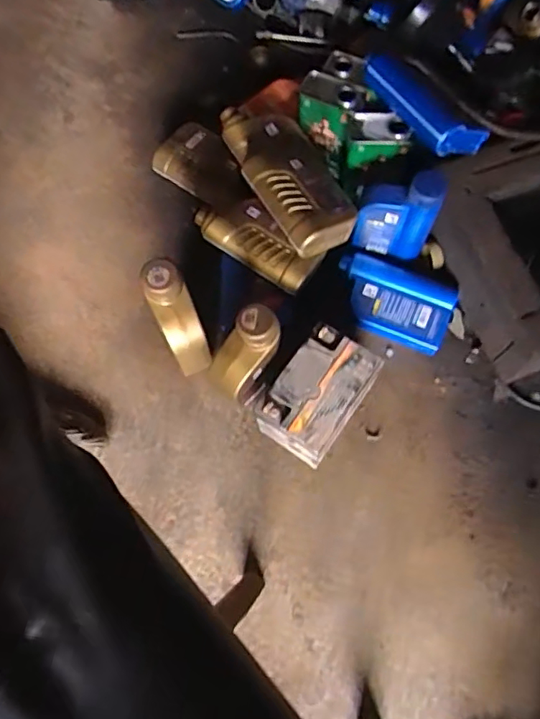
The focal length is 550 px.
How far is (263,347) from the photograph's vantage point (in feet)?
2.655

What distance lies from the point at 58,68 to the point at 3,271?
1.761ft

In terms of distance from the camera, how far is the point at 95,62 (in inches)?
50.88

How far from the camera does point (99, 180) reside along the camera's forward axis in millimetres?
1132

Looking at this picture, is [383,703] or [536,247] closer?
[383,703]

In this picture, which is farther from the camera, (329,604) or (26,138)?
(26,138)

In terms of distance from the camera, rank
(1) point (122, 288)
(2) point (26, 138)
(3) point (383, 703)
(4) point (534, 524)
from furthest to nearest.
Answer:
(2) point (26, 138) → (1) point (122, 288) → (4) point (534, 524) → (3) point (383, 703)

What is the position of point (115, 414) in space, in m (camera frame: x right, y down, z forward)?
(-0.279, 0.099, 0.993)

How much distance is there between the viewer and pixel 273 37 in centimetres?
110.7

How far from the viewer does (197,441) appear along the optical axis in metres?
0.974

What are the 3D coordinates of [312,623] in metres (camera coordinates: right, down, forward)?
(0.068, 0.423, 0.878)

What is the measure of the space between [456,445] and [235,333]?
1.499ft

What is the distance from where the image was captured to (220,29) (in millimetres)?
1304

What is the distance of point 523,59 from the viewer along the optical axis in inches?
41.76

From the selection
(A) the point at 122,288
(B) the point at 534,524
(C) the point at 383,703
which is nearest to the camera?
(C) the point at 383,703

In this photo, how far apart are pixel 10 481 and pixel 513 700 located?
850mm

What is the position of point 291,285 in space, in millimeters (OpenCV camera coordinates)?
(37, -128, 955)

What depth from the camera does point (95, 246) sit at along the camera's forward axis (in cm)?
109.0

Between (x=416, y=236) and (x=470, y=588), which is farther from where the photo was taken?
(x=416, y=236)

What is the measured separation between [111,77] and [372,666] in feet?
4.300

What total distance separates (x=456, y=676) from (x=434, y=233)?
0.761 meters

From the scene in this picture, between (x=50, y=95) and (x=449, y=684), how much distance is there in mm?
1410

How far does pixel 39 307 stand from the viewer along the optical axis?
3.546 feet
